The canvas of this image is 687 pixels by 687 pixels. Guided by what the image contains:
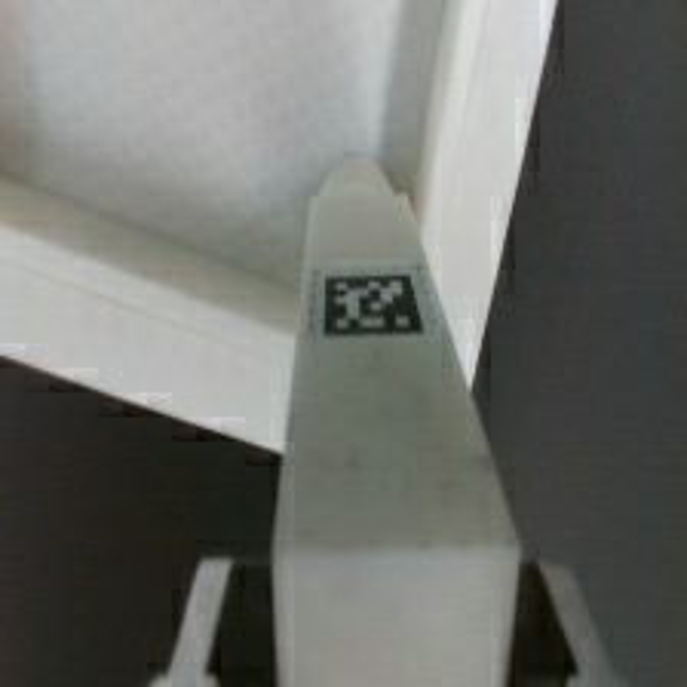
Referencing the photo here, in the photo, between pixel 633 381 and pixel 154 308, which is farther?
pixel 633 381

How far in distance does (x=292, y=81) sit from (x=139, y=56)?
0.055 metres

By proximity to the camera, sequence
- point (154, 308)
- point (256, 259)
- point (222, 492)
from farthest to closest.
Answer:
1. point (222, 492)
2. point (256, 259)
3. point (154, 308)

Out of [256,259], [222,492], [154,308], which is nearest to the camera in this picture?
[154,308]

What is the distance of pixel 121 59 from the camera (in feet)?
0.578

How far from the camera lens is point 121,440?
20.9cm

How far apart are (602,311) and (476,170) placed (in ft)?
0.256

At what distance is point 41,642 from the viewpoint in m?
0.231

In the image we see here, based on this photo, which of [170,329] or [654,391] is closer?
[170,329]

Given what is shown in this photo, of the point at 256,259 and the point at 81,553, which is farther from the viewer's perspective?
the point at 81,553

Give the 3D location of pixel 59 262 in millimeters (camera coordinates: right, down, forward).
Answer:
(-99, -15, 166)

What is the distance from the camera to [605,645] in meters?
0.239

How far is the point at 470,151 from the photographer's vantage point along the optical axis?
0.159m

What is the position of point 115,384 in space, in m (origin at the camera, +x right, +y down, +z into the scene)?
(-0.083, 0.009, 0.172)

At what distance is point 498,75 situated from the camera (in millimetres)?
154

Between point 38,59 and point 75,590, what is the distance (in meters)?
0.133

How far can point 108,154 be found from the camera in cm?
18.3

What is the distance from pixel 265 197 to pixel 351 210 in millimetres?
56

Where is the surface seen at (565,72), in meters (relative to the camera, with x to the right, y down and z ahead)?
(0.080, -0.055, 0.179)

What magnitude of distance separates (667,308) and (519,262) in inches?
2.50

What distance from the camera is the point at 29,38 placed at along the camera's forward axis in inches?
6.83

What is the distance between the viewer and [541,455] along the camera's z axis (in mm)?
215

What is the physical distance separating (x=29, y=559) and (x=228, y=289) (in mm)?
127
